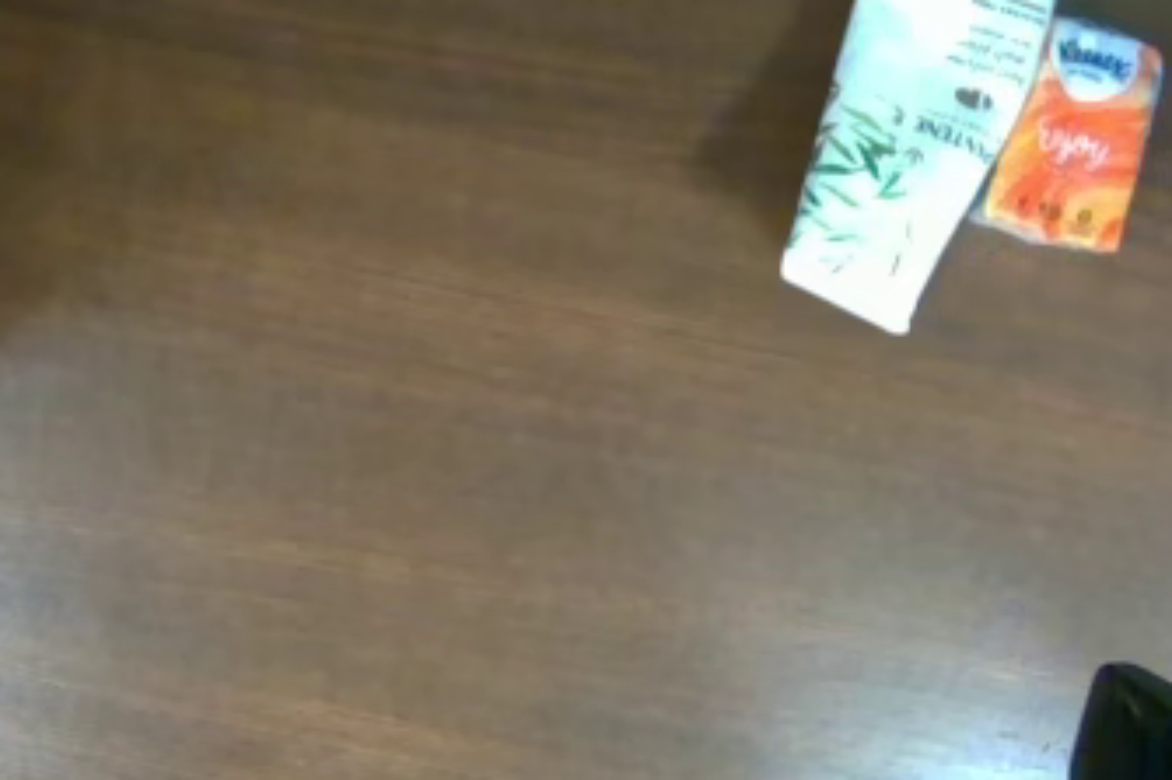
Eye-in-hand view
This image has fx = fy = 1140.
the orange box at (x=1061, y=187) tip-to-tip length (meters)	0.078
